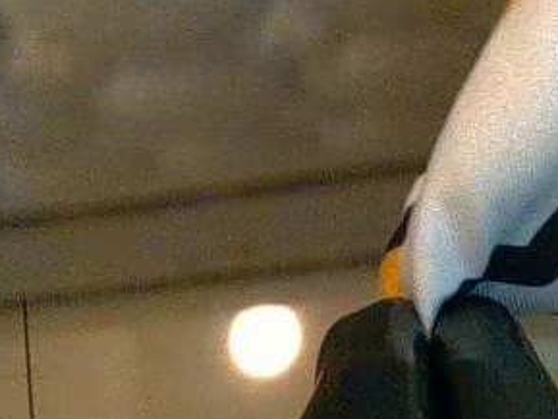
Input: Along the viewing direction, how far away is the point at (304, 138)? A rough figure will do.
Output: about 27 cm
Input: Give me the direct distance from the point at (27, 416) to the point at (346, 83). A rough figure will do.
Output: about 50 cm
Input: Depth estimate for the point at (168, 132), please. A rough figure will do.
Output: about 26 cm
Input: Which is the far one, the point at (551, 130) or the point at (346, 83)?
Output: the point at (346, 83)
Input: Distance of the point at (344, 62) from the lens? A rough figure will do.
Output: about 22 cm
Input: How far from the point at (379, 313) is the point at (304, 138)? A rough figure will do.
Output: about 19 cm
